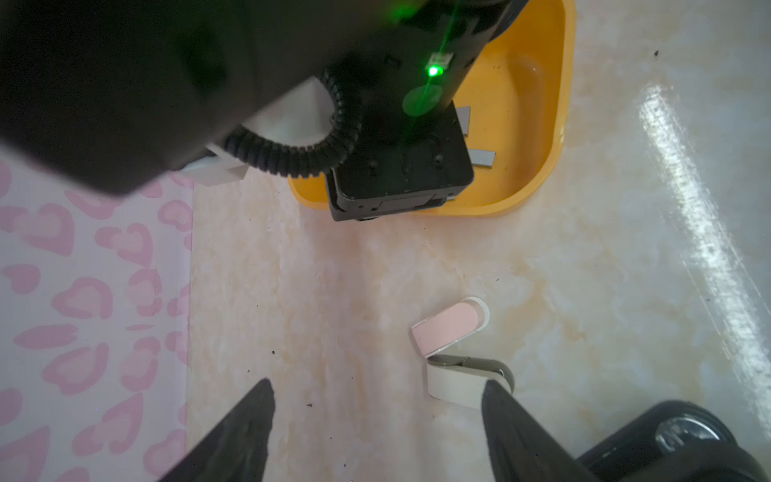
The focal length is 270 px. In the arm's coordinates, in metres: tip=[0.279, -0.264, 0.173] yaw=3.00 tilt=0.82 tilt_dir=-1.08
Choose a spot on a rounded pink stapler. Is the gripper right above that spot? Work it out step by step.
Rounded pink stapler: at (447, 325)
Going straight down, the gripper lands at: (463, 339)
Error right in the image ~ -0.011 m
Error up in the image ~ 0.008 m
Image right, in the arm's axes = (cos(yaw), sin(yaw)) = (cos(3.00), sin(3.00)) = (-0.990, 0.141)
Image up, in the arm's axes = (-sin(yaw), cos(yaw)) = (-0.141, -0.990)
Move = error right * image right + error up * image up = -0.011 * (-0.990, 0.141) + 0.008 * (-0.141, -0.990) = (0.010, -0.009) m
New position = tip + move = (0.279, -0.264) + (0.010, -0.009) = (0.289, -0.273) m
Distance to move = sqrt(0.010**2 + (-0.009)**2) = 0.013 m
Lined up (within 0.02 m)? 0.013 < 0.02, so yes
